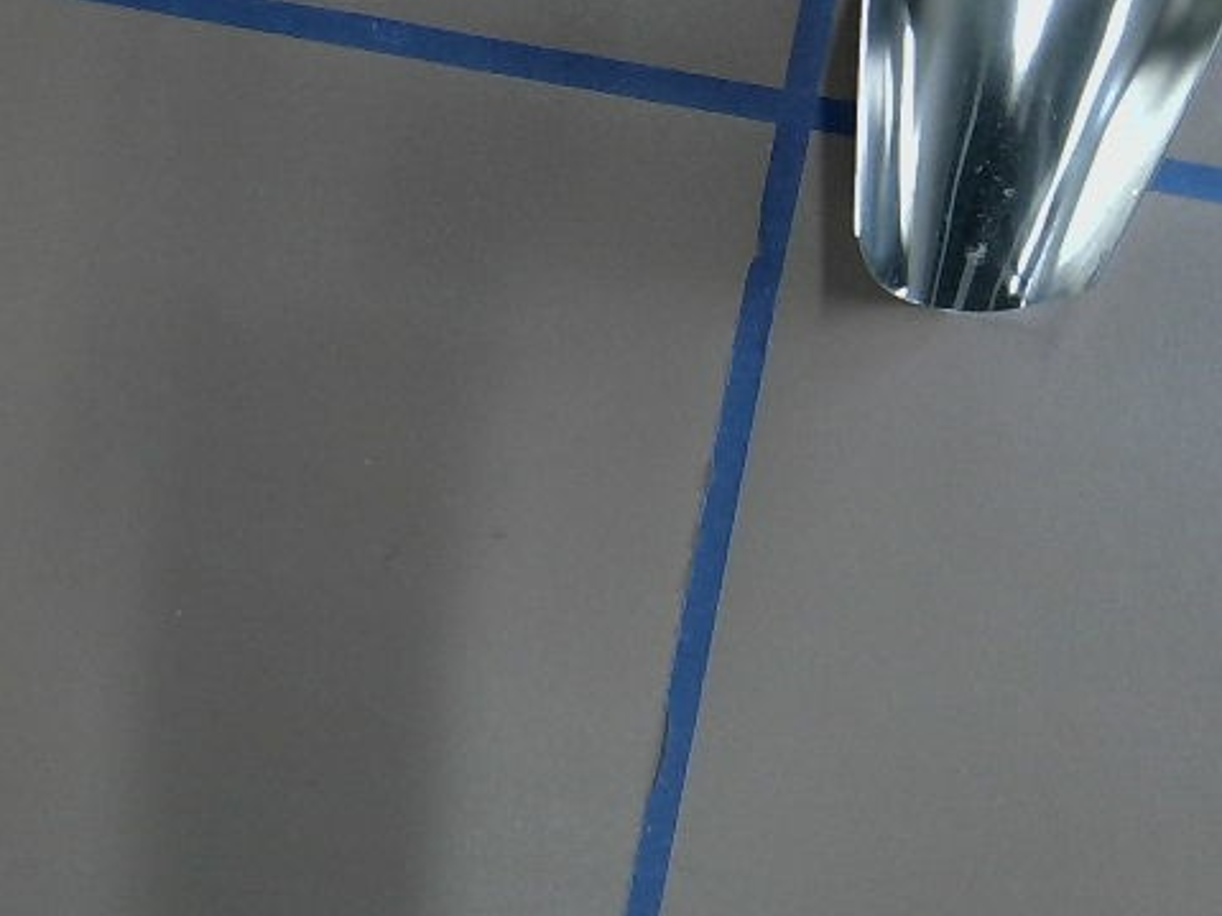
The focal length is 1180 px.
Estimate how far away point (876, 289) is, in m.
0.35
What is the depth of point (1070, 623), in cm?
34.7
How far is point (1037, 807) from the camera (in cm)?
34.8
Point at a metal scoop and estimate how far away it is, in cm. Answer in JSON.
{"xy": [1052, 24], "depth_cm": 31.5}
